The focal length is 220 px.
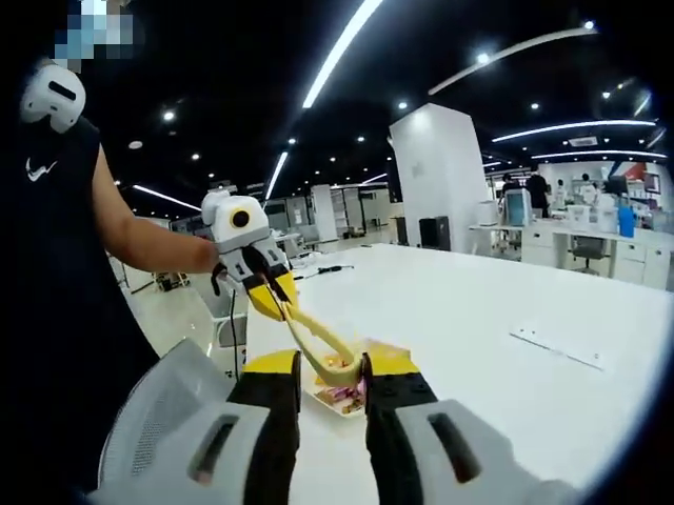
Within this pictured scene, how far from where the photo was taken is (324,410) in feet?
1.029

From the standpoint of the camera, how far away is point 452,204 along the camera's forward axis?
2.588 meters

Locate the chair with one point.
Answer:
[159, 421]

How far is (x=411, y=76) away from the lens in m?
2.020

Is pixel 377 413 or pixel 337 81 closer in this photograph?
pixel 377 413

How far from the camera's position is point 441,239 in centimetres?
267.3

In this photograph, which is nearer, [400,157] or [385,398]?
[385,398]

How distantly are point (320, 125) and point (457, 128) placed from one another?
223.5 centimetres

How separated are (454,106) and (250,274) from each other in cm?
396.1

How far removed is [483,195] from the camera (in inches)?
110.38

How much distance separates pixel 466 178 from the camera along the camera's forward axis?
2660 mm

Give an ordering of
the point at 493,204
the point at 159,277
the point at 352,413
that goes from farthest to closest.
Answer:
the point at 159,277 > the point at 493,204 > the point at 352,413

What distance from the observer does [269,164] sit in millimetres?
4692

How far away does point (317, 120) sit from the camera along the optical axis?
10.260ft

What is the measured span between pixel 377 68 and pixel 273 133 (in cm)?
209.9

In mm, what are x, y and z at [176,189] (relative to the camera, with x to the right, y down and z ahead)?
(-4120, -1716, 4587)

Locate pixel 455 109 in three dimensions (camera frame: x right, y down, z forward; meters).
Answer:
(2.030, -2.419, 2.691)

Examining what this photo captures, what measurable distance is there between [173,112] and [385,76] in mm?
2773
